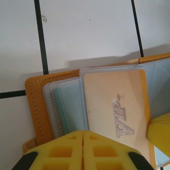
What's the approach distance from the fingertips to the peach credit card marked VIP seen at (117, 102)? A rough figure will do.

2 cm forward.

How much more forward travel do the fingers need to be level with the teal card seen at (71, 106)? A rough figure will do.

I'd say 1 cm.

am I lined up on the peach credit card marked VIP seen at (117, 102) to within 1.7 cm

No.

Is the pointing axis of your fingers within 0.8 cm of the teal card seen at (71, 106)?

No.

